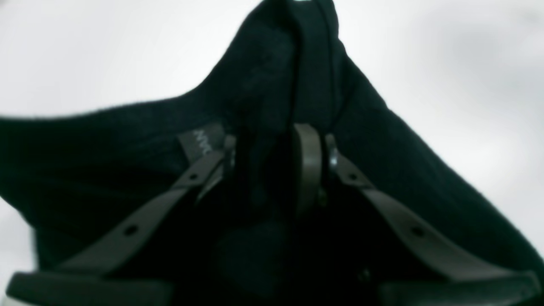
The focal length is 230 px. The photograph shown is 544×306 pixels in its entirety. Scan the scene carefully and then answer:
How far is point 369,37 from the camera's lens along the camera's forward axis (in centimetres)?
13.6

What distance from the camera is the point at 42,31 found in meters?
0.169

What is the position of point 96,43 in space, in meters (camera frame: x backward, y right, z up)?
(-0.155, -0.122, 0.076)

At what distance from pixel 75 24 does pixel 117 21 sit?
0.124 ft

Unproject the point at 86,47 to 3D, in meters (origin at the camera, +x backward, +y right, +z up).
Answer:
(-0.155, -0.129, 0.074)

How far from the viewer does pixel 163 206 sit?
70 mm

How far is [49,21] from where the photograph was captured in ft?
0.560

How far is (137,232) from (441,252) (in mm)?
77

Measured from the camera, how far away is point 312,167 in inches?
3.48

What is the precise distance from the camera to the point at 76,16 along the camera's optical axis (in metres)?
0.169

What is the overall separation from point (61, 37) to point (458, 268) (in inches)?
9.88

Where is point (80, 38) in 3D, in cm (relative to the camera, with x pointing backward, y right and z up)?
(-15.9, -13.8, 8.2)

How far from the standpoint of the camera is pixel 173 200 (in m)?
0.073

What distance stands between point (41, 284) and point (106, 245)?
0.049 feet

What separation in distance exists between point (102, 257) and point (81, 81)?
0.471 feet

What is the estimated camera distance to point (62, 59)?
156 millimetres

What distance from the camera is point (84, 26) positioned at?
163mm

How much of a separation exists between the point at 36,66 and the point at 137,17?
0.262 feet
